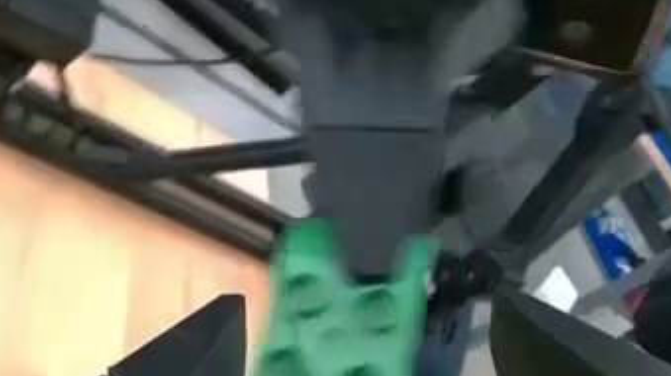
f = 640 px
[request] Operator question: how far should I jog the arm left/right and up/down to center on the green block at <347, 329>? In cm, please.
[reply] 0.2 cm to the left, 1.6 cm down.
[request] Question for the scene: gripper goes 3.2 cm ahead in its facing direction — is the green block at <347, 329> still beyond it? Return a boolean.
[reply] False
